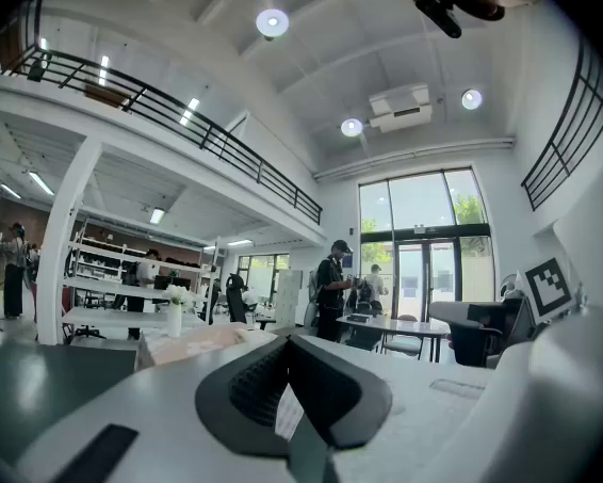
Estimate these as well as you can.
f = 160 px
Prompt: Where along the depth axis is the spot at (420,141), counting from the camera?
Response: Approximately 363.6 cm.

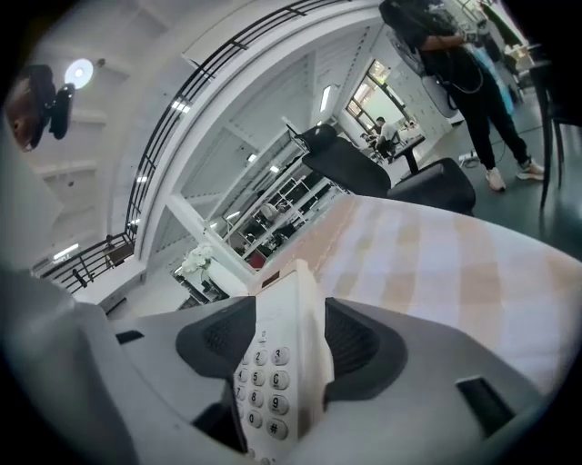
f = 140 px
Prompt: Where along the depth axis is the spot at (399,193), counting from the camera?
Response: Approximately 42.6 cm.

